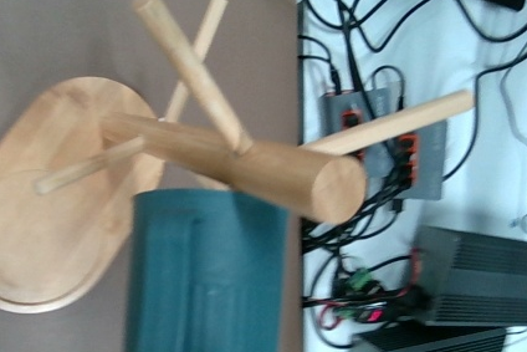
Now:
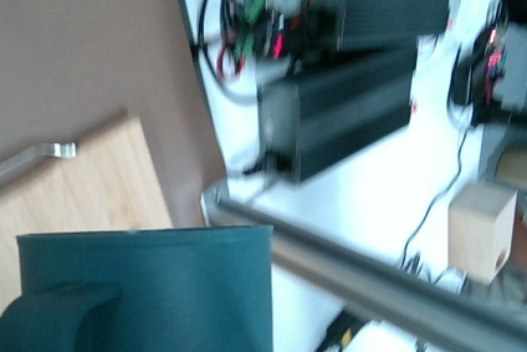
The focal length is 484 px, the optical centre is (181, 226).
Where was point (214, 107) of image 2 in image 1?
[308, 344]
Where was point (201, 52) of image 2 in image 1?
[308, 305]
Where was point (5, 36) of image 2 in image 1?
hidden
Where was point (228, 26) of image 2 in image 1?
[335, 289]
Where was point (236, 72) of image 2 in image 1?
[334, 324]
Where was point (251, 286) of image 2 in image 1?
moved
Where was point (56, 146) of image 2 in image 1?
out of view
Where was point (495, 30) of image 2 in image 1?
out of view
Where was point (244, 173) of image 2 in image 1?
out of view
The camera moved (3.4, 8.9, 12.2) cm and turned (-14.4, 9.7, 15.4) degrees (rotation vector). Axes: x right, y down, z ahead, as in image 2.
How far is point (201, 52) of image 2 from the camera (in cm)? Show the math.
Same point in image 1: (308, 305)
Lens distortion: small
Without the rotation = (308, 305) rotated by (14.4, -9.7, -15.4) degrees = (223, 159)
Shift in y = 159 - 52 = 107 px
Pixels from centre = 159 - 226 = -67 px
Depth = (focal length × move down - pixels from centre × move ahead) / shift = (484 × 8.9 - (-67) × 12.2) / 107 = (4307.6 - (-817.4)) / 107 = 5125 / 107 = 47.9 cm
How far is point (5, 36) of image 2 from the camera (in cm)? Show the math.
Same point in image 1: hidden, so can't triangulate
Depth ≈ 35.5 cm
